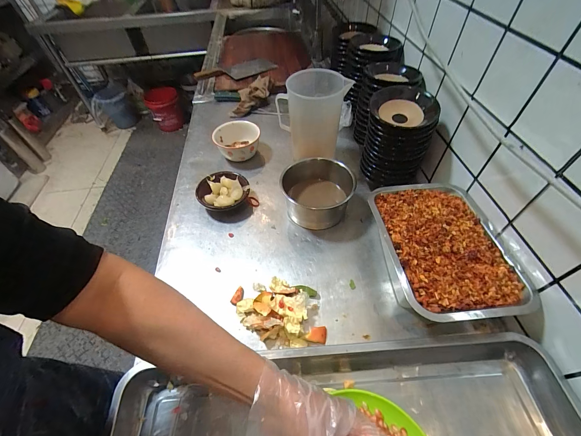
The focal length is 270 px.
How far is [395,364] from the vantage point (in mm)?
396

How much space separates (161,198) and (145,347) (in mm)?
1702

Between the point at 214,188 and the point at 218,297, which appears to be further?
the point at 214,188

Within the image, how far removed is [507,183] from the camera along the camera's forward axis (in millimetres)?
541

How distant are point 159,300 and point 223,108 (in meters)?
0.794

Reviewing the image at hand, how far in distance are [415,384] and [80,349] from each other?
77.2 centimetres

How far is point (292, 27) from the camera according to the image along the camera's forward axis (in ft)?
4.761

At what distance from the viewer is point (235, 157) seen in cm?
71.8

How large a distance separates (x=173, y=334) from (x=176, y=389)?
187mm

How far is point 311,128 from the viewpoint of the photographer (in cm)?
67.5

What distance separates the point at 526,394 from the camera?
1.228 feet

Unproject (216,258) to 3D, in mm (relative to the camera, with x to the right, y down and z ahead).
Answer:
(-152, 83, 547)

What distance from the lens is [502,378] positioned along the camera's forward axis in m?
0.384

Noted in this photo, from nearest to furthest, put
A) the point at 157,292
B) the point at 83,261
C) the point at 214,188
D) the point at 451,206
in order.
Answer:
the point at 83,261
the point at 157,292
the point at 451,206
the point at 214,188

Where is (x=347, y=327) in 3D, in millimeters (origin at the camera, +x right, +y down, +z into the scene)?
(96, 185, 448)

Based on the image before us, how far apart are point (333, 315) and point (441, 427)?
0.200 metres

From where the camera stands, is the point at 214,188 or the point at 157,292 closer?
the point at 157,292

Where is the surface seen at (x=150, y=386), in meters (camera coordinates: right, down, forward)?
(-0.202, 0.244, 0.384)

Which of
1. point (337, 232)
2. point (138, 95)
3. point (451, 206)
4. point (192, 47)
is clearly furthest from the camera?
point (138, 95)

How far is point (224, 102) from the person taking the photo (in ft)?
3.036

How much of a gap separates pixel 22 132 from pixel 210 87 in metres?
1.697

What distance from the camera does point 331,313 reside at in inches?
18.32

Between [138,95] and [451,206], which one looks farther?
[138,95]
